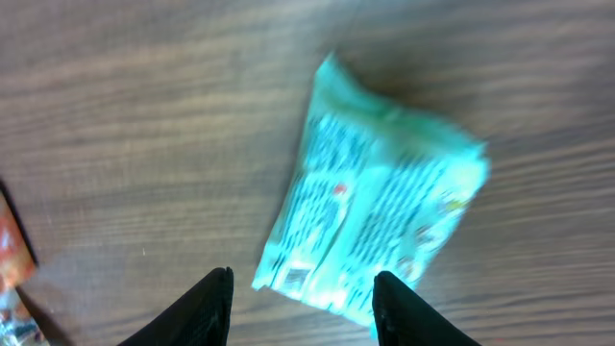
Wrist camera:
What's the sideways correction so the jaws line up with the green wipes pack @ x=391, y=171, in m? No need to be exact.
0.04 m to the right

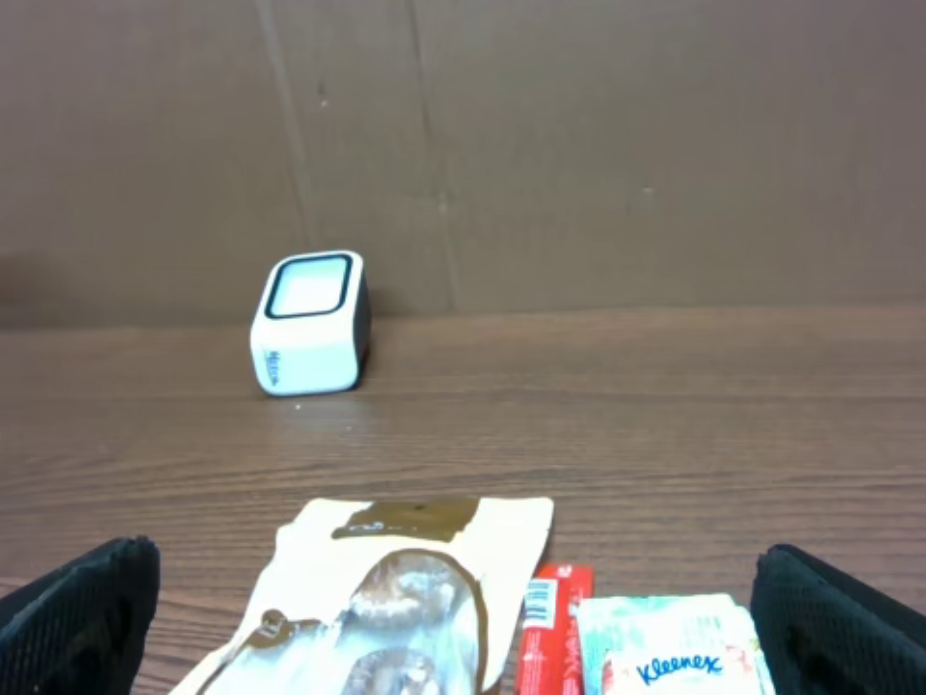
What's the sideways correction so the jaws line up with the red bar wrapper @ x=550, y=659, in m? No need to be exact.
0.04 m to the right

